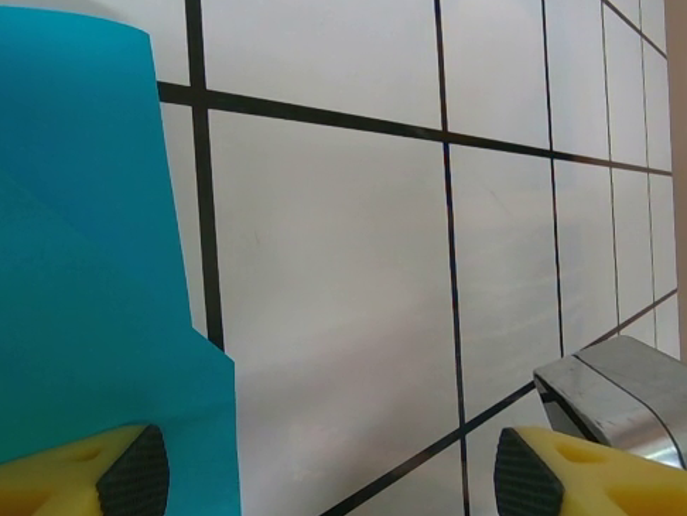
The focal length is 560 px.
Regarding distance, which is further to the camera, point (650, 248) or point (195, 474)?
point (650, 248)

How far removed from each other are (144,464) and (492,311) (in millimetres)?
155

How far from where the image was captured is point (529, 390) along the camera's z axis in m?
0.238

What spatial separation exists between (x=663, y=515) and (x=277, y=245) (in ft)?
0.284

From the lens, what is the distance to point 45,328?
0.085 meters

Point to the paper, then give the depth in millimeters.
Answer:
(16, 259), 81 millimeters

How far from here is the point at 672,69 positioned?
51.5 centimetres

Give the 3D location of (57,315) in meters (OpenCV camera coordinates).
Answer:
(-0.045, 0.009, 0.086)

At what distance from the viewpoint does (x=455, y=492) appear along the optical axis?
18.9cm

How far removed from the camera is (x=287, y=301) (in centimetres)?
13.0

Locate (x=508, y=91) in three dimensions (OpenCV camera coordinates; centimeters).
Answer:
(6.7, -6.8, 22.9)

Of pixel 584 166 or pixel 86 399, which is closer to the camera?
pixel 86 399

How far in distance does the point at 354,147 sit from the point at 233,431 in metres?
0.079

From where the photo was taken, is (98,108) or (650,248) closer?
(98,108)

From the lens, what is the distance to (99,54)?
9.1 centimetres

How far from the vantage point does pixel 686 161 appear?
0.528 metres

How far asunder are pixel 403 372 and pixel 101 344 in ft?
0.319

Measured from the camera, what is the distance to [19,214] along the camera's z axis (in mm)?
81
